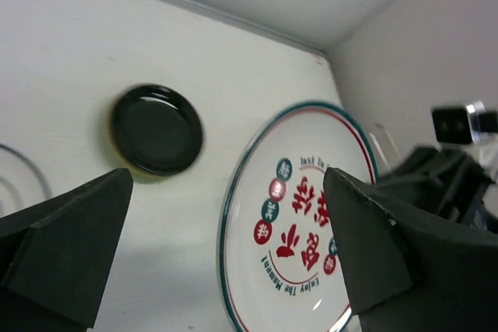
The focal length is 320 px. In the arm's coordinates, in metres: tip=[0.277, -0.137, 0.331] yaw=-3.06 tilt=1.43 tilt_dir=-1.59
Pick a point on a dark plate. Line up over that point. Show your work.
Dark plate: pixel (156, 129)
Going straight down, the gripper lands at: (75, 262)
Error right in the picture ≈ 0.069 m
Error up in the picture ≈ 0.202 m
Picture right, in the arm's axes = (cos(yaw), sin(yaw)) = (cos(-3.06), sin(-3.06)) = (-0.997, -0.082)
Picture up, in the arm's axes = (-sin(yaw), cos(yaw)) = (0.082, -0.997)
Move = error right × picture right + error up × picture up = 0.069 × (-0.997, -0.082) + 0.202 × (0.082, -0.997) = (-0.052, -0.207) m
New position = tip + move = (0.277, -0.137) + (-0.052, -0.207) = (0.225, -0.344) m
Distance to move = √((-0.052)² + (-0.207)²) = 0.213 m
Lined up before moving (within 0.02 m)? 0.213 ≥ 0.02, so no
